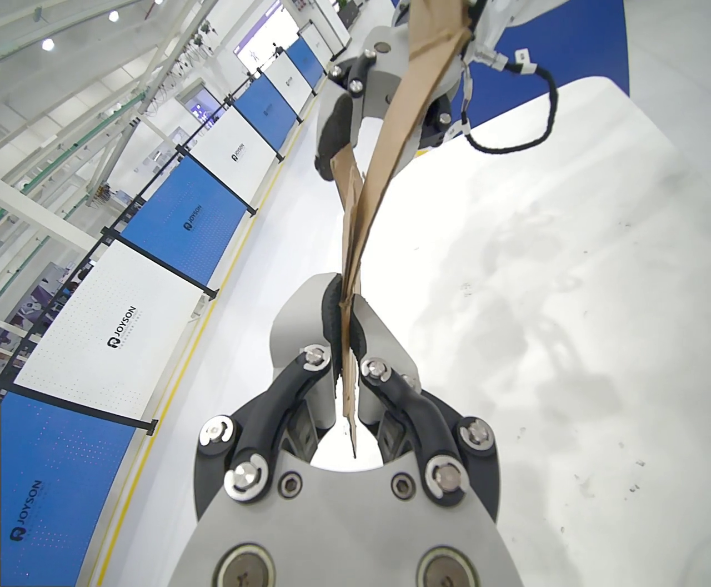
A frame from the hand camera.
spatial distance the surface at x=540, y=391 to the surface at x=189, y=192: 3.69 metres
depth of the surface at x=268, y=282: 2.35 metres
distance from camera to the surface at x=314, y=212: 2.54 metres
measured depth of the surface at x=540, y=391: 0.26 metres
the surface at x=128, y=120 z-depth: 4.78 metres
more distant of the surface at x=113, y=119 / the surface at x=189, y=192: the surface at x=113, y=119
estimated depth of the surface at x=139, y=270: 2.47 metres
